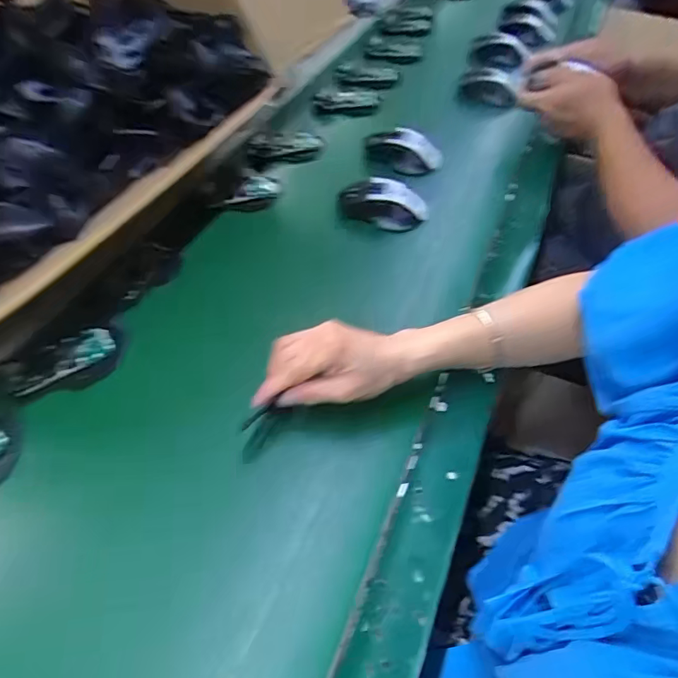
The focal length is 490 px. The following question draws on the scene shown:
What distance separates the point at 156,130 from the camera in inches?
21.46

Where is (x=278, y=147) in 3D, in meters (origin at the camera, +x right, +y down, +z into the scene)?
(-0.091, -0.288, 0.734)

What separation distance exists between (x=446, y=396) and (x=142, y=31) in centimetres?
51.9

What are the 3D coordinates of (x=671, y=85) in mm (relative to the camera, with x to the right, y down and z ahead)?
(506, -386, 743)

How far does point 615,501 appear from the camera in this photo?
0.277 m

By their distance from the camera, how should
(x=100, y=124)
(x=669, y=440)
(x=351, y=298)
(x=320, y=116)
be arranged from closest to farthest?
(x=669, y=440), (x=100, y=124), (x=351, y=298), (x=320, y=116)

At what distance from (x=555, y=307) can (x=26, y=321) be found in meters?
0.505

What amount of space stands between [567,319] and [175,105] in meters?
0.485

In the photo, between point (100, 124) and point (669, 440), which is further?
point (100, 124)

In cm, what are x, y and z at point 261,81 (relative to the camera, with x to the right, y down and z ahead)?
(-10.0, -33.1, 62.6)

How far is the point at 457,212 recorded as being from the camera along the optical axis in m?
0.661

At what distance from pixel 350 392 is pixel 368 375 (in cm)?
2.1

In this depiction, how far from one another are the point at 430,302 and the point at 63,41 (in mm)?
528

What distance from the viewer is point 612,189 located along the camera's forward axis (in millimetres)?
641

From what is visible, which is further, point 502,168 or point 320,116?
point 320,116

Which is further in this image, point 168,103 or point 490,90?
point 490,90

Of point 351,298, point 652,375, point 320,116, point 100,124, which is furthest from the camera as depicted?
point 320,116

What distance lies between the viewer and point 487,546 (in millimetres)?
626

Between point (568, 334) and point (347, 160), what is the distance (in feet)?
1.499

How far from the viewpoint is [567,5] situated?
115.7 centimetres

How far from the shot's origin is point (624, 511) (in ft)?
0.881

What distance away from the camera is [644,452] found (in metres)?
0.273

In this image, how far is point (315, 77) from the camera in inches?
35.27
